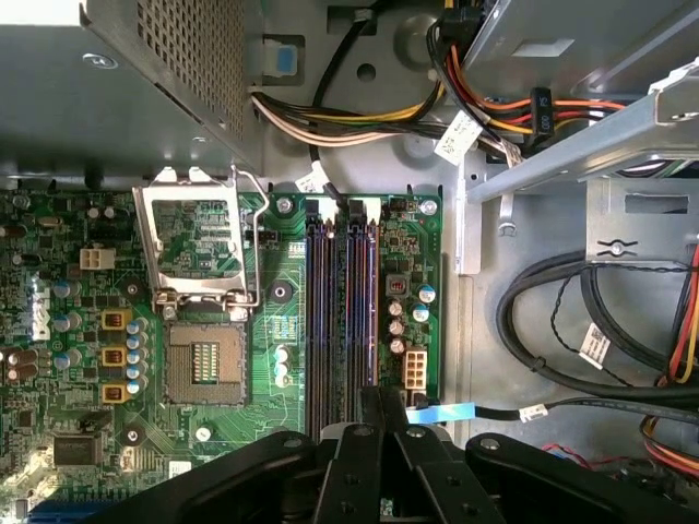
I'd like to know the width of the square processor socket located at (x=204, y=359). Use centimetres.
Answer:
It measures about 4.0cm.
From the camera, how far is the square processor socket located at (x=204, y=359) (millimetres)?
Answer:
The square processor socket located at (x=204, y=359) sits about 216mm away.
